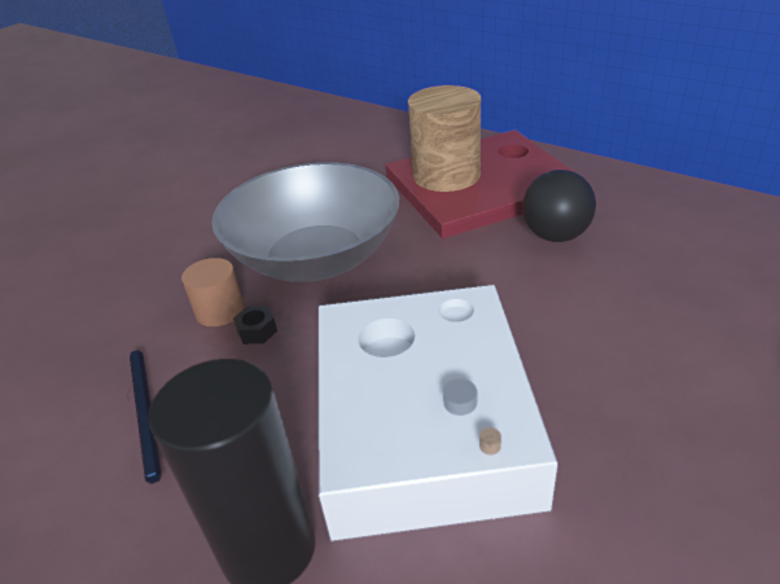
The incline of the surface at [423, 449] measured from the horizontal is 0 deg.
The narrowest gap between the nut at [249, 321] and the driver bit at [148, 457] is 48 mm.
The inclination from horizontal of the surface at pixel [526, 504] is 90 deg.
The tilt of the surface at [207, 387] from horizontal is 0 deg.
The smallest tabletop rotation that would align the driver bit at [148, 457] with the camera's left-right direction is 68 deg.
